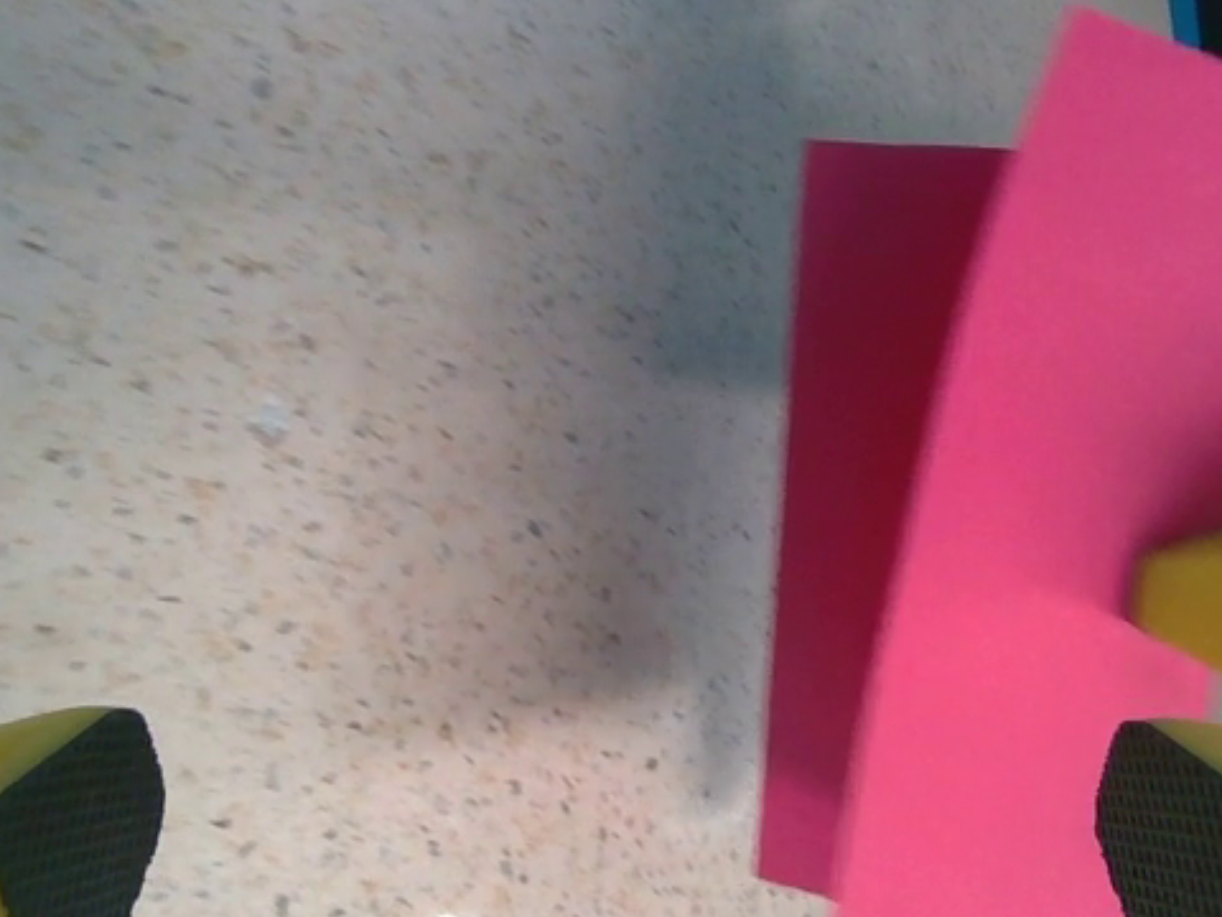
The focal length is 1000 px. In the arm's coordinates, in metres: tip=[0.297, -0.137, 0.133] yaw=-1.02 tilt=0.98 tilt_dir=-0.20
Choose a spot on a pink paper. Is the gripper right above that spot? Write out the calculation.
Pink paper: pixel (1136, 314)
Where the gripper would land: (150, 668)
Offset right in the picture ≈ 0.127 m
Offset up in the picture ≈ 0.065 m
Picture right, in the arm's axes = (cos(yaw), sin(yaw)) = (cos(-1.02), sin(-1.02)) = (0.523, -0.852)
Picture up, in the arm's axes = (-sin(yaw), cos(yaw)) = (0.852, 0.523)
Move = offset right × picture right + offset up × picture up = 0.127 × (0.523, -0.852) + 0.065 × (0.852, 0.523) = (0.122, -0.074) m
Target = tip + move = (0.297, -0.137) + (0.122, -0.074) = (0.419, -0.211) m
Length of the move = √(0.122² + (-0.074)²) = 0.143 m
Lined up (within 0.02 m)? 0.143 ≥ 0.02, so no
